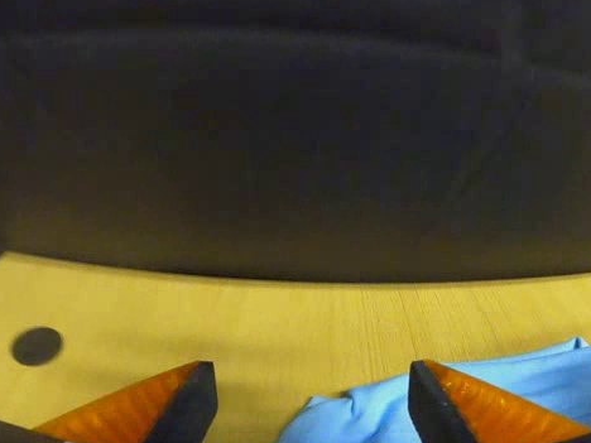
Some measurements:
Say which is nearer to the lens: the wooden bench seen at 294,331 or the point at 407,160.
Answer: point at 407,160
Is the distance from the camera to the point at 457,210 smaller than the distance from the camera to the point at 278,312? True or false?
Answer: true
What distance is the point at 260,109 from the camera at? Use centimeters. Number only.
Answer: 21
